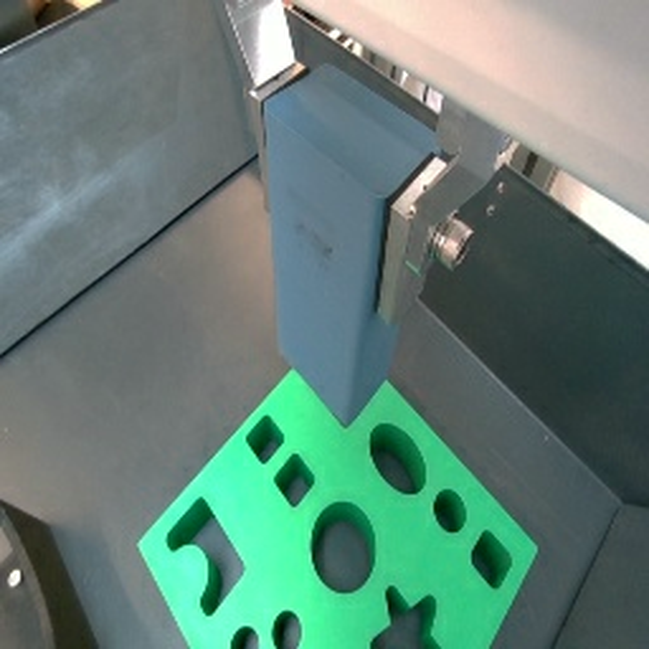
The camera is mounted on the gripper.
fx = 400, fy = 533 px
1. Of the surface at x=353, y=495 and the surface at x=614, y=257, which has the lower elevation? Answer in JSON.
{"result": "surface at x=353, y=495"}
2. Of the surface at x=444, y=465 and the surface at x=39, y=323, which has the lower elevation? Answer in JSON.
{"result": "surface at x=39, y=323"}
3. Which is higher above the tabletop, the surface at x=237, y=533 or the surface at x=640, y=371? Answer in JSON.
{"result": "surface at x=640, y=371"}
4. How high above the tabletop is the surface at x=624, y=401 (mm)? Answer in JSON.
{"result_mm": 79}
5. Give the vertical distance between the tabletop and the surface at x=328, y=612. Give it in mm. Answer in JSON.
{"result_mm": 49}
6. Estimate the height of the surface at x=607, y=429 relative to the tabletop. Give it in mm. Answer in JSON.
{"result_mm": 46}
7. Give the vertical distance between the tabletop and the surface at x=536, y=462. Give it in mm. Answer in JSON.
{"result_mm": 0}
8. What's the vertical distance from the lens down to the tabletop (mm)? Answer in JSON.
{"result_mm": 389}
